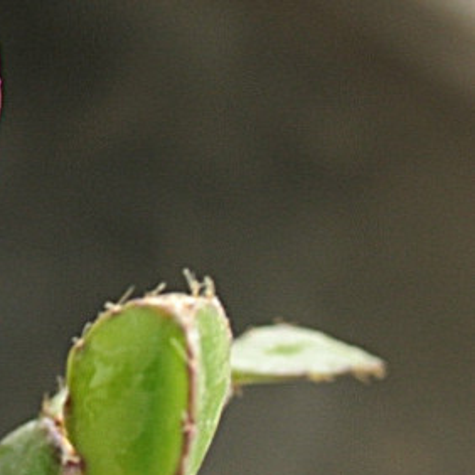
The z-distance from the camera to the flat green cactus pad seen at column 297, row 356 is 9.0 inches.
Relative to the camera, the spot at pixel column 172, row 410 sits at a depth of 7.3 inches.
The scene depth at the spot at pixel column 155, row 351 is 7.3 inches.
From where the picture was taken, the spot at pixel column 194, row 315 is about 7.2 inches away.
The image puts the spot at pixel column 103, row 356 at a depth of 7.5 inches.
